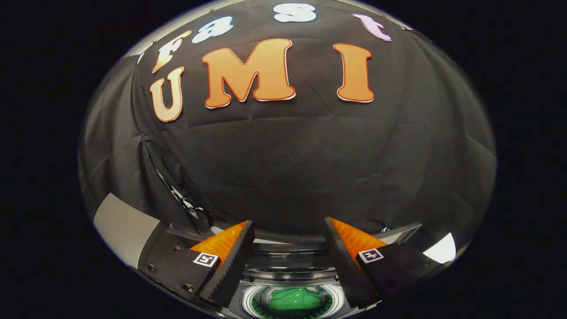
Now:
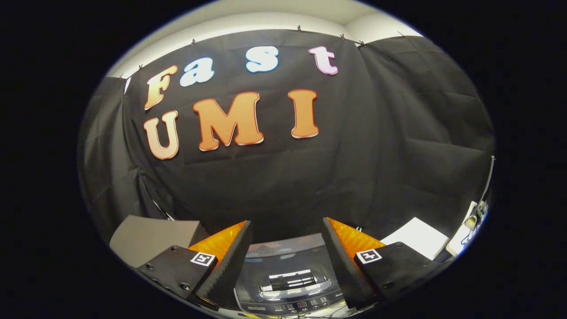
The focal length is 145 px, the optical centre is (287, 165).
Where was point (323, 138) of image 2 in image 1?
[378, 108]
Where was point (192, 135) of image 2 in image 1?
[199, 91]
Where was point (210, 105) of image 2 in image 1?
[223, 54]
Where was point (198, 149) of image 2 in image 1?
[204, 108]
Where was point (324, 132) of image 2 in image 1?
[380, 100]
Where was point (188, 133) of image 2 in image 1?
[195, 89]
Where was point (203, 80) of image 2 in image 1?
[218, 34]
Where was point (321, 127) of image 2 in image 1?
[378, 94]
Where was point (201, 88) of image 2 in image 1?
[215, 41]
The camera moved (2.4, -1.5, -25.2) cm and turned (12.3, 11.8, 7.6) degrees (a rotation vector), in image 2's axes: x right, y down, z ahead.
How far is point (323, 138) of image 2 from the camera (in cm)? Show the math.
Same point in image 1: (378, 108)
Lens distortion: too large to triangulate
Depth by eye ≈ 84.0 cm
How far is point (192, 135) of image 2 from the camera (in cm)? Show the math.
Same point in image 1: (199, 91)
Lens distortion: too large to triangulate
Depth by eye ≈ 70.2 cm
